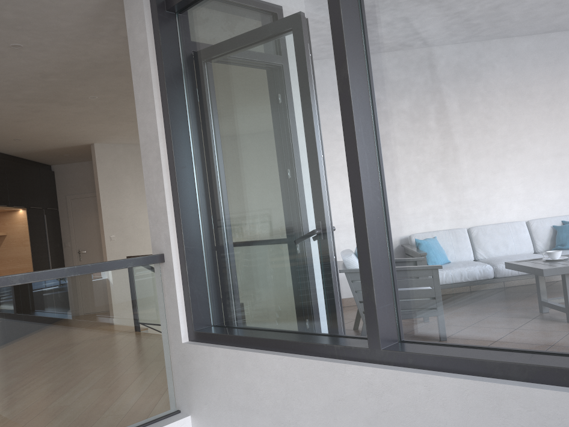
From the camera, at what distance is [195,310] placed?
2.94m

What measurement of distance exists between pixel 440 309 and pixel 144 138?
191 centimetres

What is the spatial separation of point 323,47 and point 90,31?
7.24 ft

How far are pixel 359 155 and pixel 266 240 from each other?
777 mm

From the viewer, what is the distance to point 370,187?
2.11m

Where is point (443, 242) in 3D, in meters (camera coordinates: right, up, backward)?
(0.59, -0.11, -1.98)

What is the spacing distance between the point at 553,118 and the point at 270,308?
5.06 ft

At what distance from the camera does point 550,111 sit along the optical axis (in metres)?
1.70

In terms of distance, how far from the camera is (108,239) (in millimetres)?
7907

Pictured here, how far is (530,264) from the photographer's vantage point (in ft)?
5.81

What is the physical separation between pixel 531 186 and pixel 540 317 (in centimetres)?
43

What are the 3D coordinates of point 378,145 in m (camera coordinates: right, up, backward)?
(0.38, 0.28, -2.15)

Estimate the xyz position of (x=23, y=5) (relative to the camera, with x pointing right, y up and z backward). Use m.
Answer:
(-1.60, 1.27, -3.28)

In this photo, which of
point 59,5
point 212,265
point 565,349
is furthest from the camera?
point 59,5

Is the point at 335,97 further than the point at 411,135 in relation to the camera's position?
Yes

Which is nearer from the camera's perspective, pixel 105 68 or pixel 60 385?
pixel 60 385

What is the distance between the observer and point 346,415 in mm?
2147

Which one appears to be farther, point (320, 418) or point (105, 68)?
point (105, 68)

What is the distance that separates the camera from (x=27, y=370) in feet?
8.02

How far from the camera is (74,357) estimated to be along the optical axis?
103 inches

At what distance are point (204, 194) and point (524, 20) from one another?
5.95 feet

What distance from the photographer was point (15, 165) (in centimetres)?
806

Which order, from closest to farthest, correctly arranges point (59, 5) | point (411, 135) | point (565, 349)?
point (565, 349) < point (411, 135) < point (59, 5)
